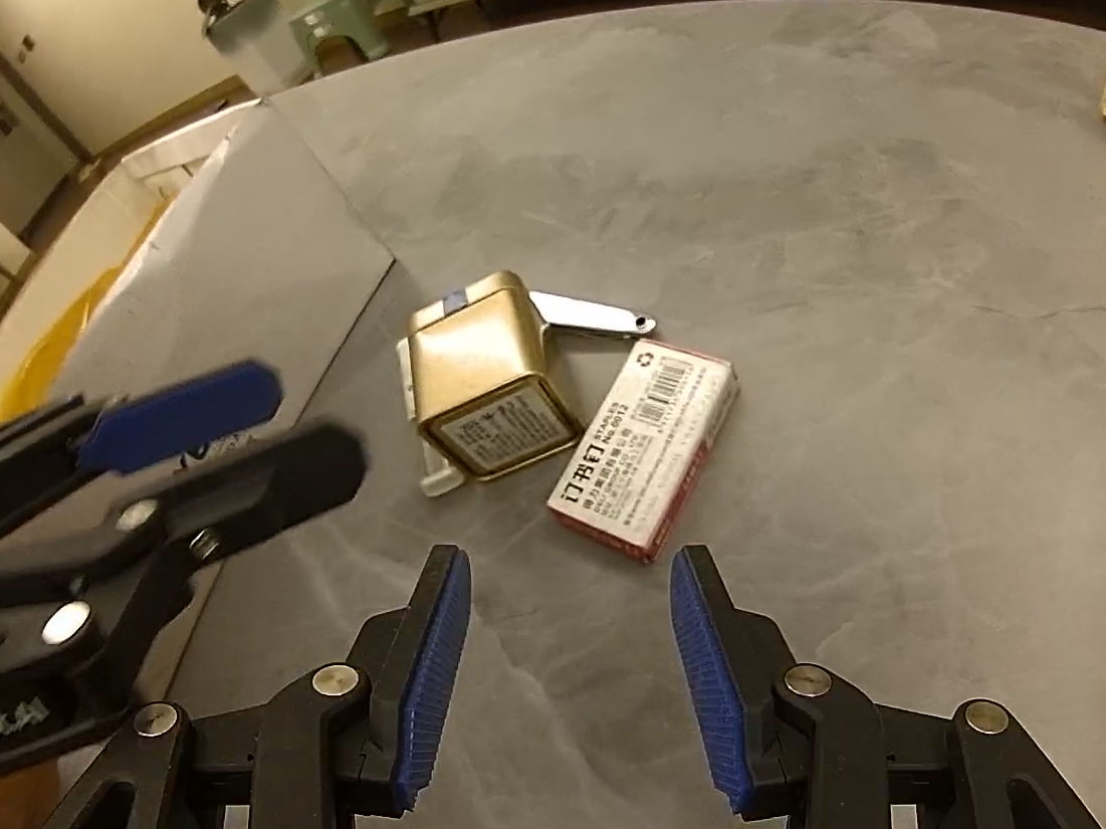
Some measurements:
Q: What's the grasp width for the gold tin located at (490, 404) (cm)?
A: 4.9cm
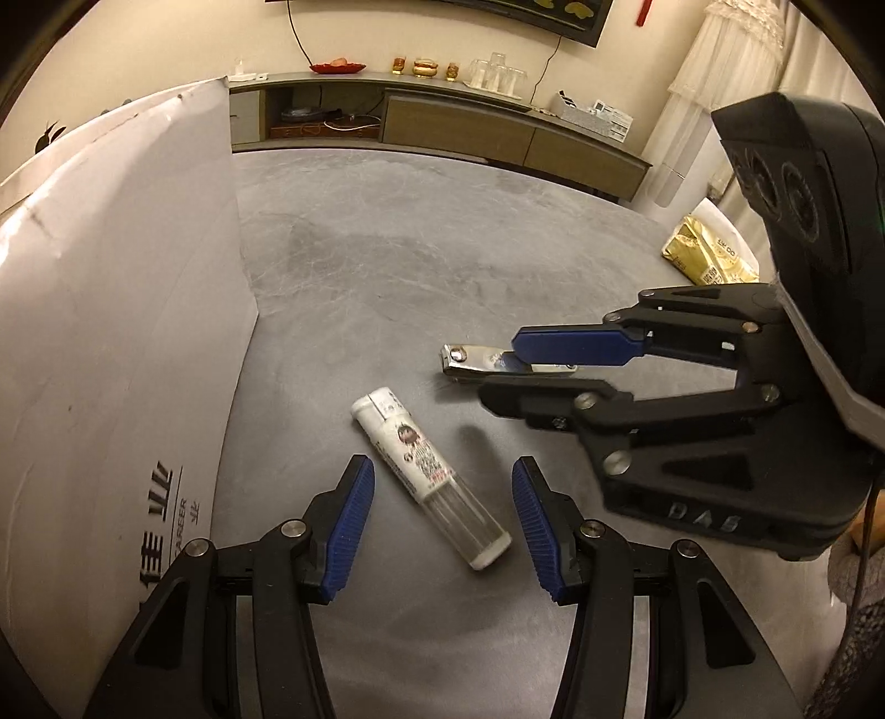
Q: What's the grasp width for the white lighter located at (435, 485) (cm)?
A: 1.8cm
